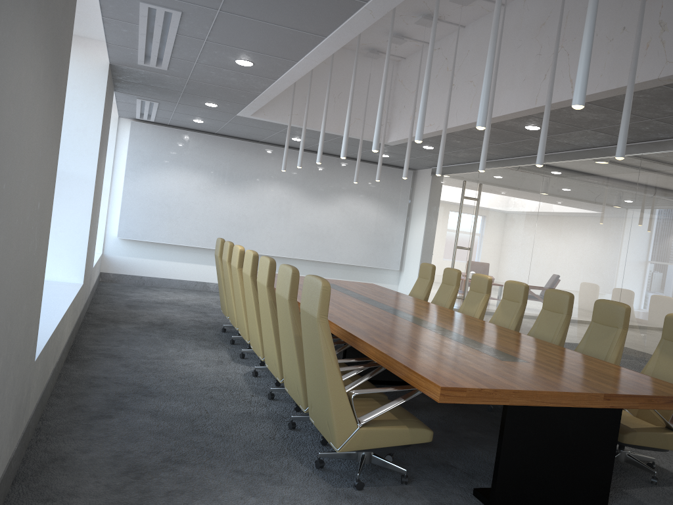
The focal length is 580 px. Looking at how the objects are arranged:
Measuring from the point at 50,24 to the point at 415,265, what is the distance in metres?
11.6

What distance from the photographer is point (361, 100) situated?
10.6m

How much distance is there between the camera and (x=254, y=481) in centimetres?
391

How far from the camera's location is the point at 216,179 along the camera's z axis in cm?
1283

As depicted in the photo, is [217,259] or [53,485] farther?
[217,259]

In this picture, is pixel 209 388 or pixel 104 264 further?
pixel 104 264

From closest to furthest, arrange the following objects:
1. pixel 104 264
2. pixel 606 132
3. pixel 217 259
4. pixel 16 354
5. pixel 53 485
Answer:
pixel 16 354, pixel 53 485, pixel 606 132, pixel 217 259, pixel 104 264

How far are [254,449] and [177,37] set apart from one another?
13.7ft

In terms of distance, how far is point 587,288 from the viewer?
8673 millimetres

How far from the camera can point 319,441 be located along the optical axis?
481cm

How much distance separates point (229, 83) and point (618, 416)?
6.09 meters

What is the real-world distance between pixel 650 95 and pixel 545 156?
4065mm

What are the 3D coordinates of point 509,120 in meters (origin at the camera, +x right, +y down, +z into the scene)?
(2.30, -1.76, 7.78)

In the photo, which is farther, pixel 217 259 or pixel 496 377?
pixel 217 259

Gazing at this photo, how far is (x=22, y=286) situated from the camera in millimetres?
3071

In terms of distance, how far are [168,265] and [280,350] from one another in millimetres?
8125

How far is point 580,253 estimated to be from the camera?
29.2ft

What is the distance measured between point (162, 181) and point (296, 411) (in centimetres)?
830

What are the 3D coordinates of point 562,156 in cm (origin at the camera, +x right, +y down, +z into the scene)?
(368, -156, 947)

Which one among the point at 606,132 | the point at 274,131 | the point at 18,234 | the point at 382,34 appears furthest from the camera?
the point at 274,131

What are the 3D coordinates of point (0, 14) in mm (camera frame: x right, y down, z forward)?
(-1143, -810, 1981)

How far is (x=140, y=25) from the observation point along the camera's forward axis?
5779mm

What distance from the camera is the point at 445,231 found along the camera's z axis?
41.9ft
